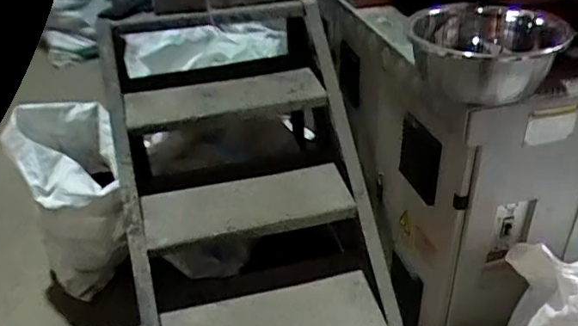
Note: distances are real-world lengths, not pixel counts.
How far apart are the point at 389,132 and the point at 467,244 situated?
1.071 ft

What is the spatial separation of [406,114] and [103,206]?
834mm

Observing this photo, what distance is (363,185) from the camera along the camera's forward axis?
1403 millimetres

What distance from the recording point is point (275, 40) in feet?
5.943

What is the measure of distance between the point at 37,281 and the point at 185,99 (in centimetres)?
79.9

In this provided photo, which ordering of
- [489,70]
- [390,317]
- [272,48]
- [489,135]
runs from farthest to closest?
[272,48] → [390,317] → [489,135] → [489,70]

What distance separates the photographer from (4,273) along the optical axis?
5.439 ft

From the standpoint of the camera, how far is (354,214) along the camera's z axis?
4.340ft

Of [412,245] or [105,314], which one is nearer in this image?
[412,245]

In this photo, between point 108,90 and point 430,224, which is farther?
point 108,90

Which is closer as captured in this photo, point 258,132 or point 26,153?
point 26,153

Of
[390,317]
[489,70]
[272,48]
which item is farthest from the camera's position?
[272,48]

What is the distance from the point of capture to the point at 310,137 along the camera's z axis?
6.277ft

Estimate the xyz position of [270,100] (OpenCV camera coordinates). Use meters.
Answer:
(-0.049, -0.166, 1.364)

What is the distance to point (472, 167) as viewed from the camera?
38.09 inches

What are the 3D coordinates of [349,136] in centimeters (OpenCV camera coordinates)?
(16.4, -7.2, 139.5)

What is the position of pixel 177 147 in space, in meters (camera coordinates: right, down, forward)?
(-0.363, -0.050, 1.681)

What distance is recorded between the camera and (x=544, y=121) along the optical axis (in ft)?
2.903

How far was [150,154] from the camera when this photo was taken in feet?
5.663

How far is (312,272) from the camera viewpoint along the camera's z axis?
1.403 m

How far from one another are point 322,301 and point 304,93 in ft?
1.800

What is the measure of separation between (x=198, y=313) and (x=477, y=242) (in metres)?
0.690

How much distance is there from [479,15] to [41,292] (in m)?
1.480
